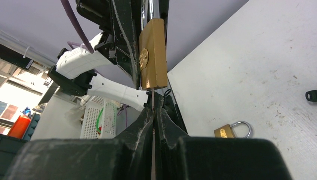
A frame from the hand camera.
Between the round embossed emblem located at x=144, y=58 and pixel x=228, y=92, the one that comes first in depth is the round embossed emblem located at x=144, y=58.
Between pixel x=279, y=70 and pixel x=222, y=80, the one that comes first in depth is pixel x=279, y=70.
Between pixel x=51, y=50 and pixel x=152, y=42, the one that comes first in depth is pixel x=152, y=42.
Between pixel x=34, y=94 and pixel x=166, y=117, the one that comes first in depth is pixel x=166, y=117.
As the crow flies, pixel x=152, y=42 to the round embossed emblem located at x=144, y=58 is 0.02 m.
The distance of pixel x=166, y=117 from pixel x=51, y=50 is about 0.76 m.
